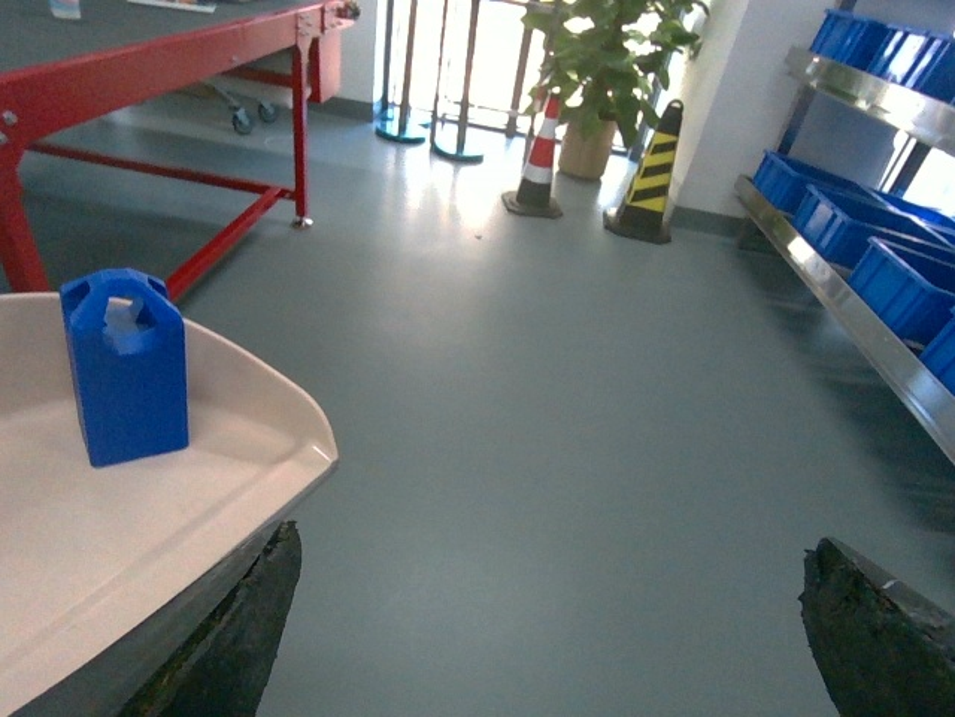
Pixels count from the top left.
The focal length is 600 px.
The tray at <105, 545> — how much sideways and how much up or down to line up?
left: 17.3 centimetres, then down: 12.2 centimetres
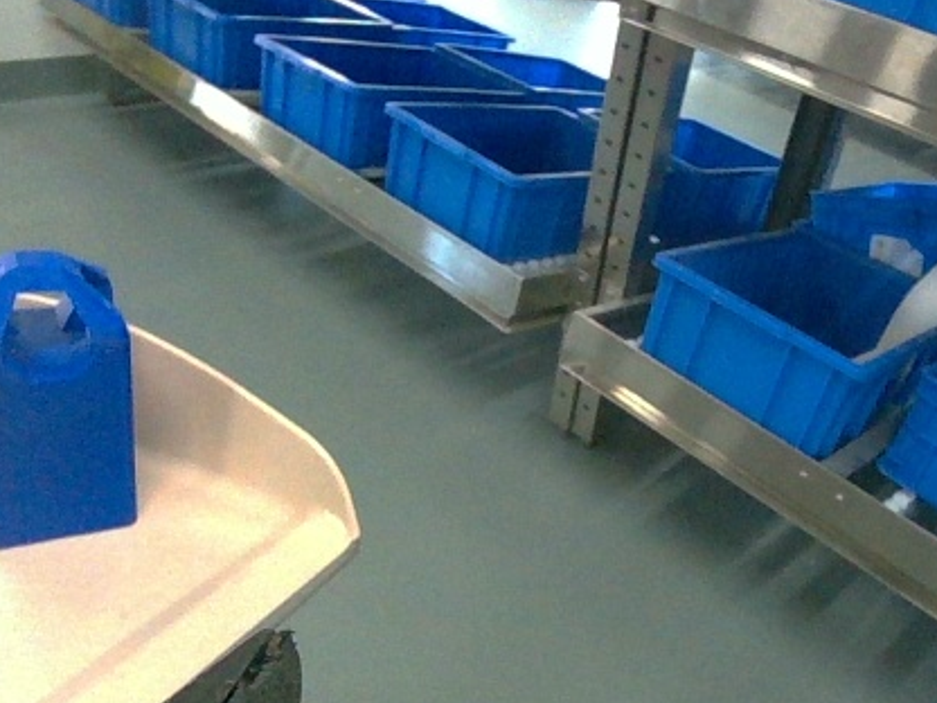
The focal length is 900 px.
The tray — how much sideways and how much up or down to line up?
left: 17.2 centimetres, then down: 12.2 centimetres
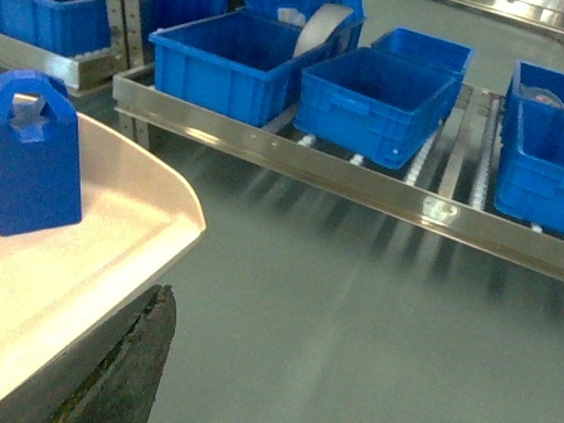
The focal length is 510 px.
The tray — how much sideways and how much up or down to line up?
left: 17.9 centimetres, then down: 12.3 centimetres
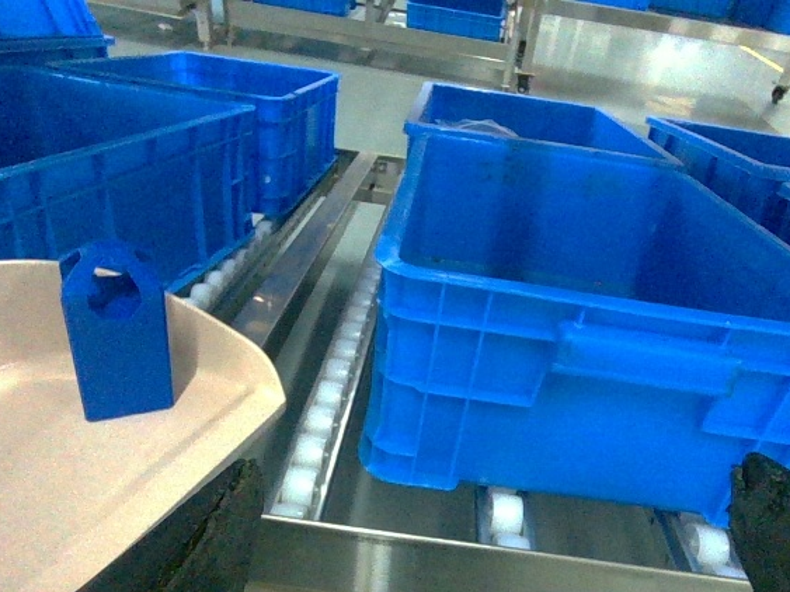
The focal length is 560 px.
The tray — how much sideways and how much up or down to line up?
left: 17.5 centimetres, then down: 11.7 centimetres
